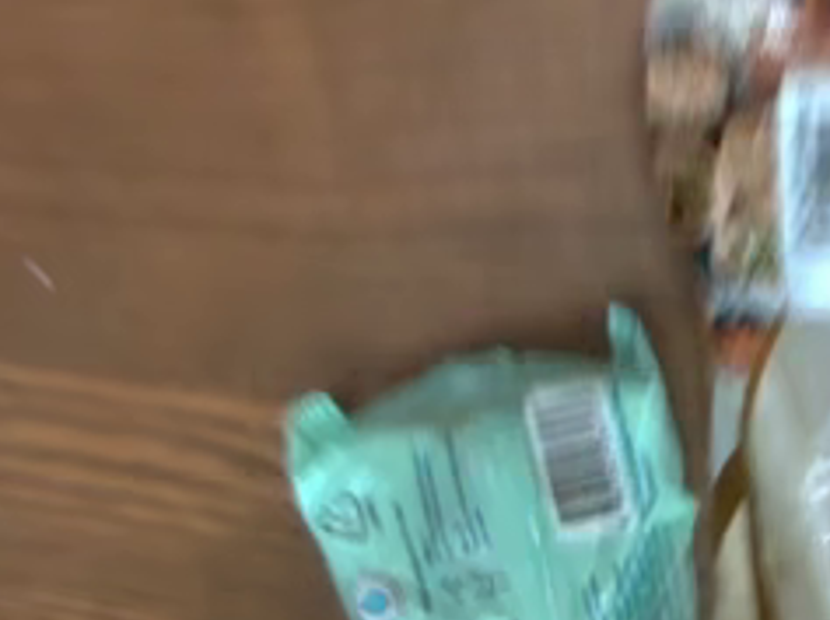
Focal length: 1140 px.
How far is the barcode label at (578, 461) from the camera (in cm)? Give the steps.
Real size ≈ 2.9 cm
Endpoints: (564, 383), (591, 531)
Apparent size = √((591 - 564)² + (531 - 383)²) = 150 px
Depth = focal length · real size / apparent size = 1140 · 2.9 / 150 = 22.0 cm
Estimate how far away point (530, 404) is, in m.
0.220
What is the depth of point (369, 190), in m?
0.241
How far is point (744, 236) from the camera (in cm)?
20.0
